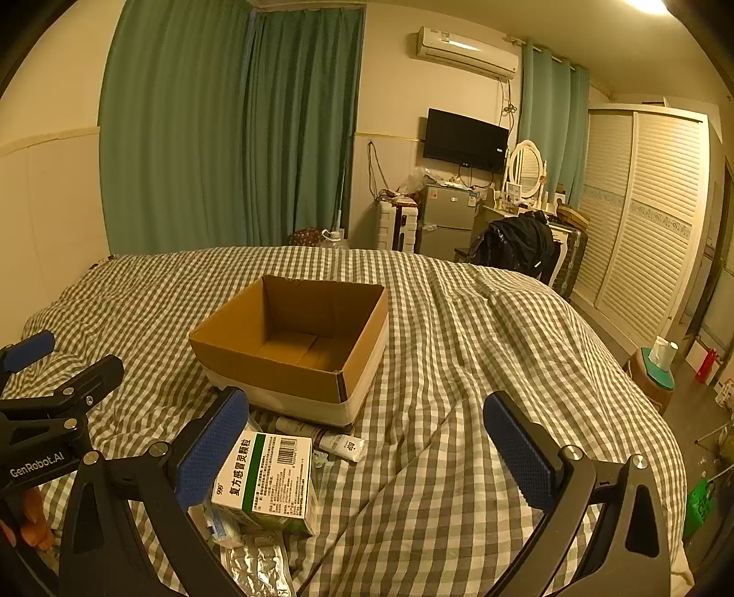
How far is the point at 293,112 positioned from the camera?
1.87m

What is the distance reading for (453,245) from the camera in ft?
6.68

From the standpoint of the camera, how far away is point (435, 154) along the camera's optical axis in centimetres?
200.4

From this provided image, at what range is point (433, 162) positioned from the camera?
2.06 metres

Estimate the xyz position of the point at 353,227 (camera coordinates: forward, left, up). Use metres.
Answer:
(2.323, 0.106, 0.684)

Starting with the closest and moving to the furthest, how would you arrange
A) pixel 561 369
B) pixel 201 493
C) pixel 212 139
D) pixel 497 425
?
pixel 201 493 < pixel 497 425 < pixel 561 369 < pixel 212 139

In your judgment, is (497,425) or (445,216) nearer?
(497,425)

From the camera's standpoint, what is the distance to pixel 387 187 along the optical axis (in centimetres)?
216.5

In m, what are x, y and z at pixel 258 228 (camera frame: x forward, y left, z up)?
(2.301, 0.949, 0.698)

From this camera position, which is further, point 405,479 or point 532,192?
point 532,192

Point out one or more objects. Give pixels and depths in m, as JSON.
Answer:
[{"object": "small white tube", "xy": [342, 446], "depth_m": 0.296}]

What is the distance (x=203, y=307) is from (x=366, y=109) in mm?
2112

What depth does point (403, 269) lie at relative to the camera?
676mm

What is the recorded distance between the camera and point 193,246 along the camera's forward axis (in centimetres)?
143.6

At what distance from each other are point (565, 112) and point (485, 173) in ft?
3.83

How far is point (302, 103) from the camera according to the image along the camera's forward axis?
186.0 cm

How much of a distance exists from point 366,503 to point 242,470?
0.13 m

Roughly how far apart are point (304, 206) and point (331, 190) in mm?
278
